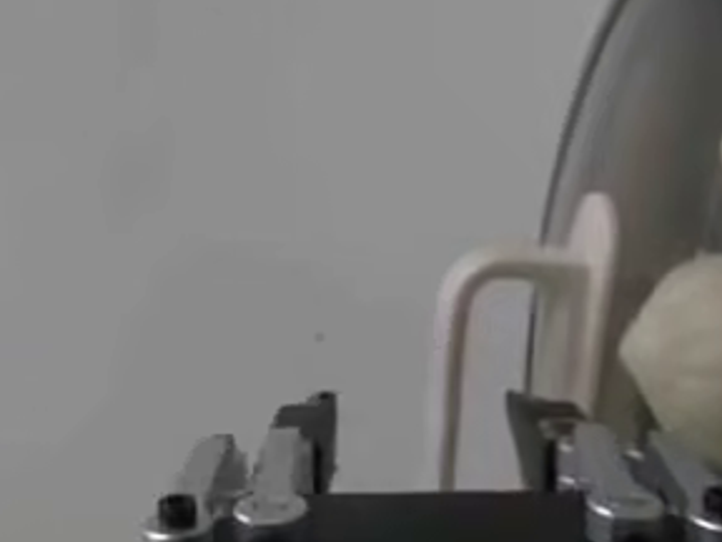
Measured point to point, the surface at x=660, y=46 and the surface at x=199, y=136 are 340 mm apart.
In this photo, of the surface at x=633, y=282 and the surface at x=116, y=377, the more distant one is the surface at x=116, y=377.
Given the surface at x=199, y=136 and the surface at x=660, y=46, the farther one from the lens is the surface at x=199, y=136.
